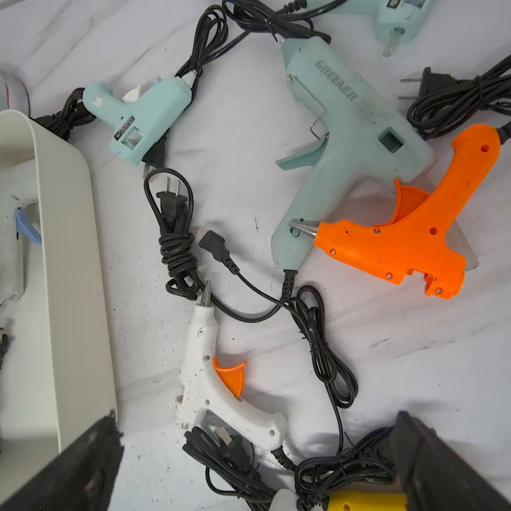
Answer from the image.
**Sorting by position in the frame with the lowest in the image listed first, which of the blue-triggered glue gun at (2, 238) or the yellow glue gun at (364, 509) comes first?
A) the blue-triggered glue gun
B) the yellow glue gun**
B) the yellow glue gun

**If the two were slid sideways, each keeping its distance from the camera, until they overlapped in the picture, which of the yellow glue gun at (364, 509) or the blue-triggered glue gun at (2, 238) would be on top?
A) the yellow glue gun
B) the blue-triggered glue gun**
A) the yellow glue gun

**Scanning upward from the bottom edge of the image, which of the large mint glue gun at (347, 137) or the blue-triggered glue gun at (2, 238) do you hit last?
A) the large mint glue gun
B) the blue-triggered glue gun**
A) the large mint glue gun

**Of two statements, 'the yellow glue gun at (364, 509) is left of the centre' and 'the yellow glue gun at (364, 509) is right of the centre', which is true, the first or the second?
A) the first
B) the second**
B) the second

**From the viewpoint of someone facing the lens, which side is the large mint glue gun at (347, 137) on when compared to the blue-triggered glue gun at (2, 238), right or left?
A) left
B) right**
A) left

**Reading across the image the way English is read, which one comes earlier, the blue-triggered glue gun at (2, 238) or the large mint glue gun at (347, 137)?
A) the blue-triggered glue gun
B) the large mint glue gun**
A) the blue-triggered glue gun

